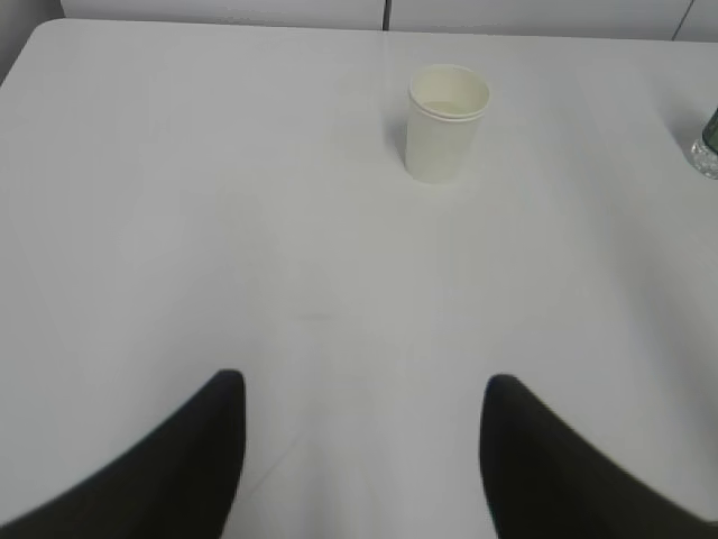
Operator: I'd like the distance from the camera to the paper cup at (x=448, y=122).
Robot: about 43.3 cm
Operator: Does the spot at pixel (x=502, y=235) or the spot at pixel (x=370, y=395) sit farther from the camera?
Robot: the spot at pixel (x=502, y=235)
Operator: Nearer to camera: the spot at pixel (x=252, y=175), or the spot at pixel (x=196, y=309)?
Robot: the spot at pixel (x=196, y=309)
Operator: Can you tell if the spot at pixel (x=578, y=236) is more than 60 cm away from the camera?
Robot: no
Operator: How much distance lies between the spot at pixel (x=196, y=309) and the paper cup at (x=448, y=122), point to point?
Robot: about 23.6 cm
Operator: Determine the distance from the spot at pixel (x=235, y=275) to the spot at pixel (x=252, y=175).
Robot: about 11.1 cm
